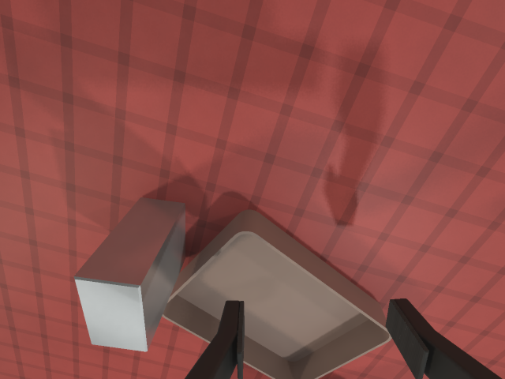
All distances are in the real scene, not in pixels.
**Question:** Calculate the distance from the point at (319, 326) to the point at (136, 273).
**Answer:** 16 centimeters

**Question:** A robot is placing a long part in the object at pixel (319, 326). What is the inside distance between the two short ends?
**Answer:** 13 centimeters

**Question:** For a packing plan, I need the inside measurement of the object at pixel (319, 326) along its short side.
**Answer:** 10 centimeters

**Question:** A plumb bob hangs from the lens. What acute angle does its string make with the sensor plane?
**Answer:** 62°

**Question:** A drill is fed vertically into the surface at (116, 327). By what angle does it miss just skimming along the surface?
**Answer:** 90°

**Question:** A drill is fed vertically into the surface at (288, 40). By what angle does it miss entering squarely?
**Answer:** 0°

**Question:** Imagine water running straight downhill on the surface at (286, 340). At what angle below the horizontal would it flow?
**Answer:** 0°

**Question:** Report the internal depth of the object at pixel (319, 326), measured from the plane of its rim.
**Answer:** 2 centimeters

